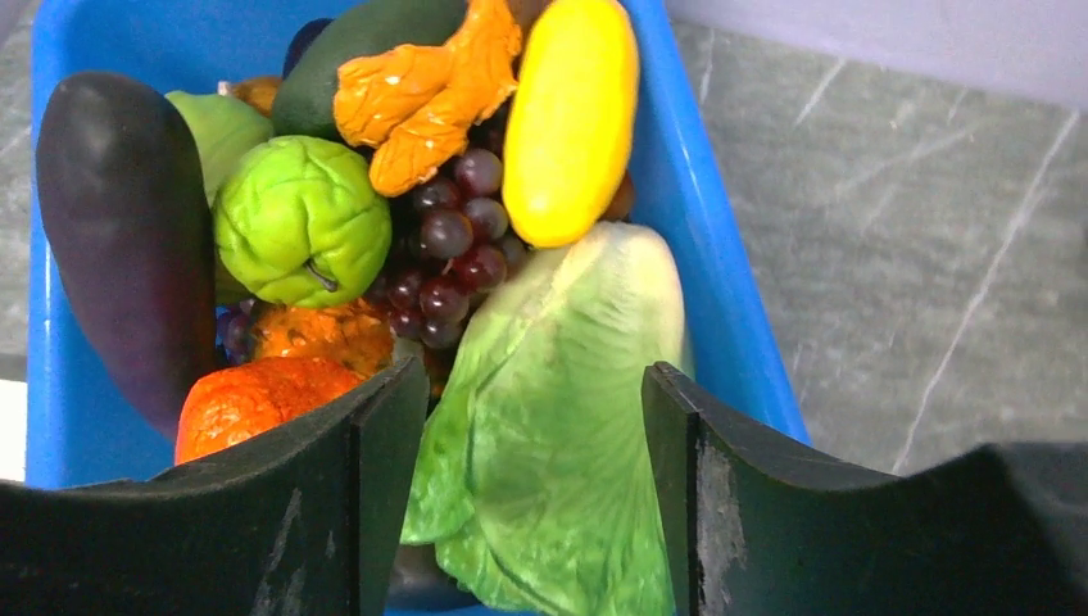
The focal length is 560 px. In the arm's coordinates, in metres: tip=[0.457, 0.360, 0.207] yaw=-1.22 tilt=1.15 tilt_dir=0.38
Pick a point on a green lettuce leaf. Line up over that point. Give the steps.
Green lettuce leaf: pixel (565, 438)
Spot straight below the gripper: (548, 395)
Error right in the picture ~ 0.006 m
Error up in the picture ~ -0.014 m
Picture right, in the arm's axes = (cos(yaw), sin(yaw)) = (cos(-1.22), sin(-1.22)) = (0.344, -0.939)
Picture up, in the arm's axes = (-sin(yaw), cos(yaw)) = (0.939, 0.344)
Move = error right * picture right + error up * picture up = 0.006 * (0.344, -0.939) + (-0.014) * (0.939, 0.344) = (-0.011, -0.010) m
New position = tip + move = (0.457, 0.360) + (-0.011, -0.010) = (0.446, 0.350) m
Length of the move = sqrt((-0.011)**2 + (-0.010)**2) = 0.015 m
Lined up to begin with (within 0.02 m)? 0.015 < 0.02, so yes
